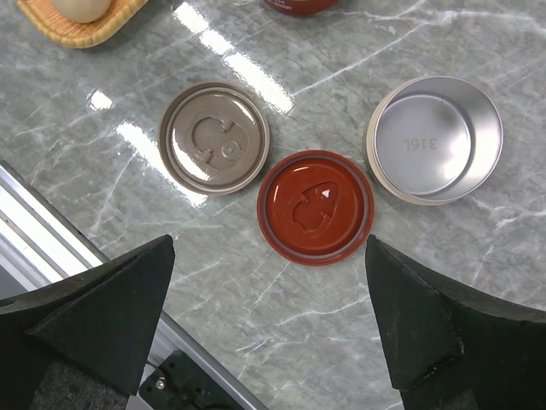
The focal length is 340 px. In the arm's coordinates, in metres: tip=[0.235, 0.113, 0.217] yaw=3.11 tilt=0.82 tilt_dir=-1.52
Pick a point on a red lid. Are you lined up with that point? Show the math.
Red lid: pixel (316, 198)
Going straight down, the gripper lands at: (293, 210)
Offset right in the picture: about 0.024 m
Offset up in the picture: about 0.013 m
Picture right, in the arm's axes = (cos(yaw), sin(yaw)) = (cos(3.11), sin(3.11)) = (-1.000, 0.032)
Picture up, in the arm's axes = (-sin(yaw), cos(yaw)) = (-0.032, -1.000)
Move = offset right * picture right + offset up * picture up = 0.024 * (-1.000, 0.032) + 0.013 * (-0.032, -1.000) = (-0.024, -0.012) m
Target = tip + move = (0.235, 0.113) + (-0.024, -0.012) = (0.211, 0.101) m
Distance to move = sqrt((-0.024)^2 + (-0.012)^2) = 0.027 m
Lined up (within 0.02 m)? 0.027 >= 0.02, so no
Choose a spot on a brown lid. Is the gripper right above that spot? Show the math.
Brown lid: pixel (213, 131)
Going straight down, the gripper lands at: (293, 210)
Offset right in the picture: about -0.085 m
Offset up in the picture: about 0.081 m
Picture right, in the arm's axes = (cos(yaw), sin(yaw)) = (cos(3.11), sin(3.11)) = (-1.000, 0.032)
Picture up, in the arm's axes = (-sin(yaw), cos(yaw)) = (-0.032, -1.000)
Move = offset right * picture right + offset up * picture up = -0.085 * (-1.000, 0.032) + 0.081 * (-0.032, -1.000) = (0.082, -0.084) m
Target = tip + move = (0.235, 0.113) + (0.082, -0.084) = (0.317, 0.029) m
Distance to move = sqrt(0.082^2 + (-0.084)^2) = 0.117 m
Lined up (within 0.02 m)? 0.117 >= 0.02, so no
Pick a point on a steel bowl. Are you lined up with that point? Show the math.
Steel bowl: pixel (432, 141)
Going straight down, the gripper lands at: (293, 210)
Offset right in the picture: about 0.140 m
Offset up in the picture: about 0.070 m
Picture right, in the arm's axes = (cos(yaw), sin(yaw)) = (cos(3.11), sin(3.11)) = (-1.000, 0.032)
Picture up, in the arm's axes = (-sin(yaw), cos(yaw)) = (-0.032, -1.000)
Move = offset right * picture right + offset up * picture up = 0.140 * (-1.000, 0.032) + 0.070 * (-0.032, -1.000) = (-0.142, -0.066) m
Target = tip + move = (0.235, 0.113) + (-0.142, -0.066) = (0.093, 0.047) m
Distance to move = sqrt((-0.142)^2 + (-0.066)^2) = 0.157 m
Lined up (within 0.02 m)? 0.157 >= 0.02, so no
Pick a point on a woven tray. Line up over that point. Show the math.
Woven tray: pixel (72, 34)
Going straight down, the gripper lands at: (293, 210)
Offset right in the picture: about -0.228 m
Offset up in the picture: about 0.181 m
Picture right, in the arm's axes = (cos(yaw), sin(yaw)) = (cos(3.11), sin(3.11)) = (-1.000, 0.032)
Picture up, in the arm's axes = (-sin(yaw), cos(yaw)) = (-0.032, -1.000)
Move = offset right * picture right + offset up * picture up = -0.228 * (-1.000, 0.032) + 0.181 * (-0.032, -1.000) = (0.222, -0.188) m
Target = tip + move = (0.235, 0.113) + (0.222, -0.188) = (0.457, -0.075) m
Distance to move = sqrt(0.222^2 + (-0.188)^2) = 0.291 m
Already lined up (within 0.02 m)? 0.291 >= 0.02, so no
